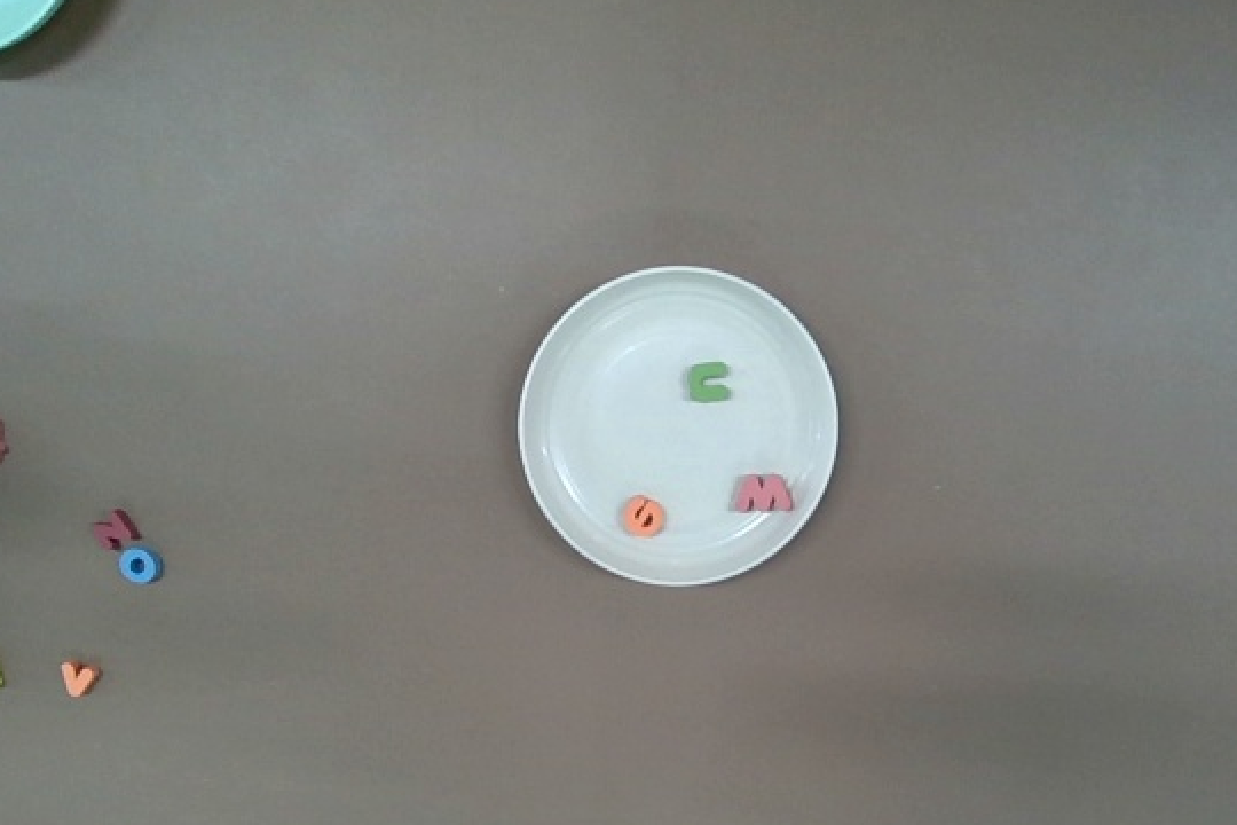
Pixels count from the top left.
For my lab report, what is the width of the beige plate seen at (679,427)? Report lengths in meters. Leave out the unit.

0.200

